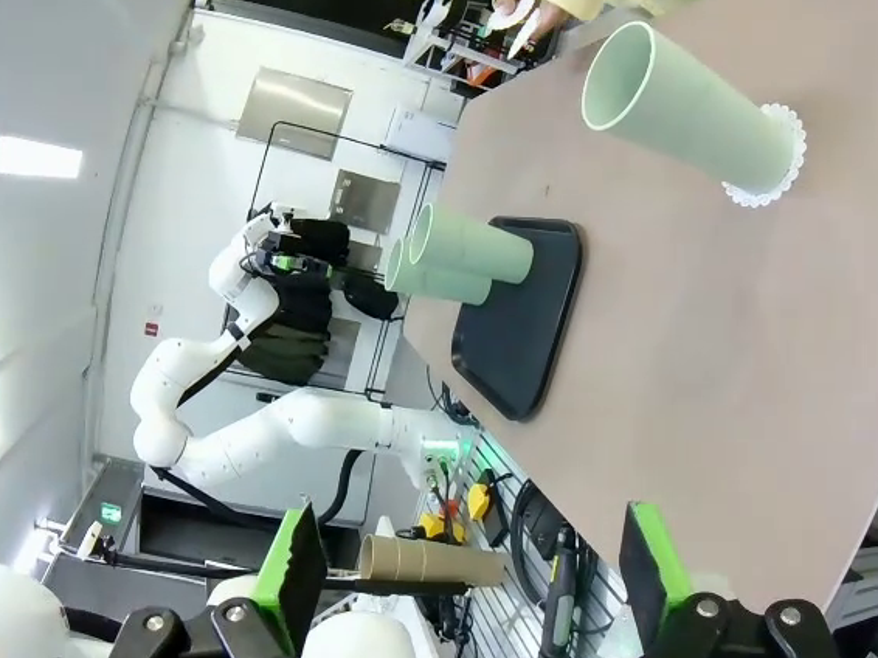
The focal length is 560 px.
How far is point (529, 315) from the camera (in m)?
0.754
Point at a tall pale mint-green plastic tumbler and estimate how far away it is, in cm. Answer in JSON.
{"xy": [649, 93], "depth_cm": 31.6}
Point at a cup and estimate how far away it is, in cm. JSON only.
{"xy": [449, 241], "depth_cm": 71.7}
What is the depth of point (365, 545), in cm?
94.7
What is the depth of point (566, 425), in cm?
61.9
